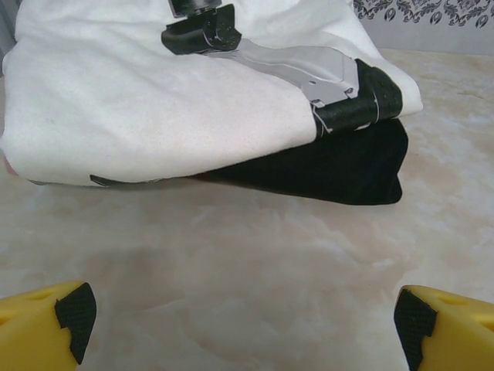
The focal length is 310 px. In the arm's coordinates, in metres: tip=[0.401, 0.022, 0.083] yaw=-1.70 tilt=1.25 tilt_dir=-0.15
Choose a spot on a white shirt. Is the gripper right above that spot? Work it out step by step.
White shirt: pixel (147, 100)
Where the gripper would land: (232, 366)
Gap right in the picture ≈ -0.054 m
Gap up in the picture ≈ 0.104 m
Picture right, in the arm's axes = (cos(yaw), sin(yaw)) = (cos(-1.70), sin(-1.70)) = (-0.129, -0.992)
Picture up, in the arm's axes = (-sin(yaw), cos(yaw)) = (0.992, -0.129)
Move = gap right · picture right + gap up · picture up = -0.054 · (-0.129, -0.992) + 0.104 · (0.992, -0.129) = (0.110, 0.040) m
Goal = tip + move = (0.401, 0.022) + (0.110, 0.040) = (0.511, 0.062) m
Length of the move = √(0.110² + 0.040²) = 0.117 m
Lined up (within 0.02 m)? 0.117 ≥ 0.02, so no
